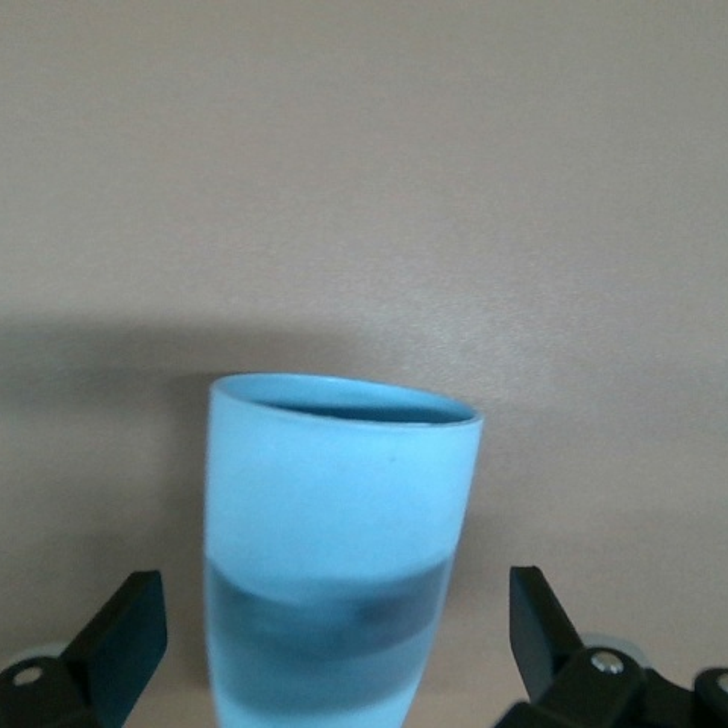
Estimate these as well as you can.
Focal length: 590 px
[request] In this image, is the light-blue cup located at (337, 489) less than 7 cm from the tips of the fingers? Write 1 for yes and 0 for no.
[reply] 1
